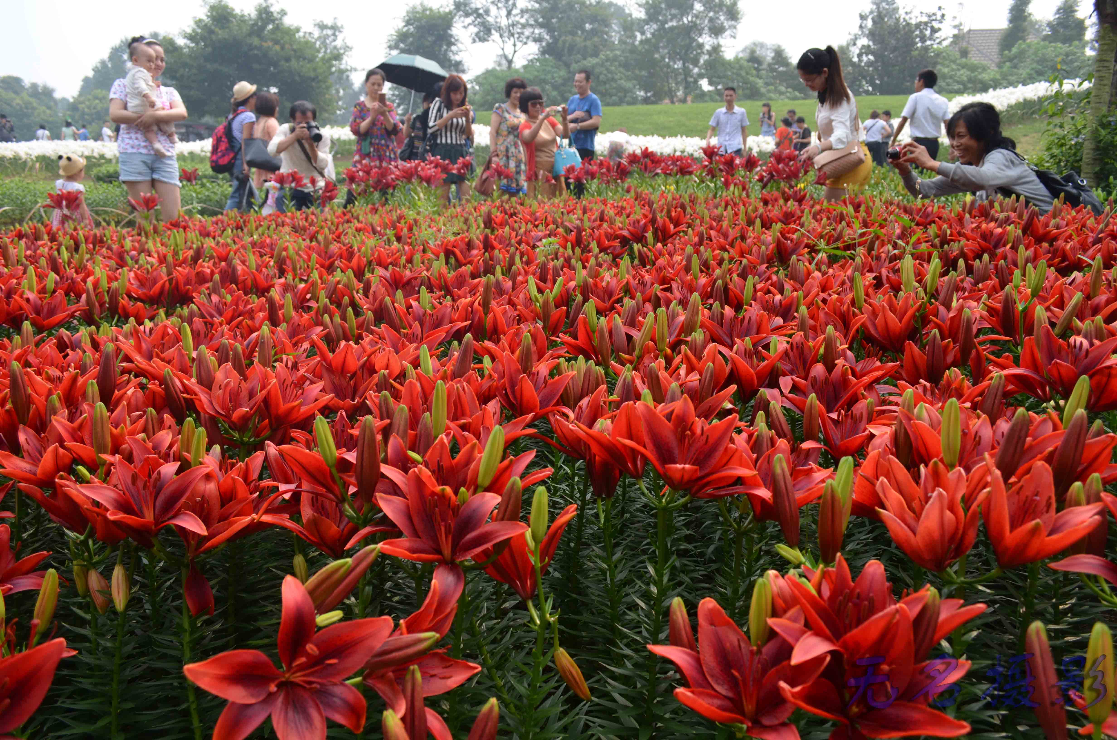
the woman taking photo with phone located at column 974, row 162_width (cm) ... 41.2
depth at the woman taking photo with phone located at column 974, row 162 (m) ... 4.475
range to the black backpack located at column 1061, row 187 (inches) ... 165.9
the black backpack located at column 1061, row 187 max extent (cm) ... 49.0
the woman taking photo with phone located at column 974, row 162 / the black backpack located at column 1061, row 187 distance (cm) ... 41.8
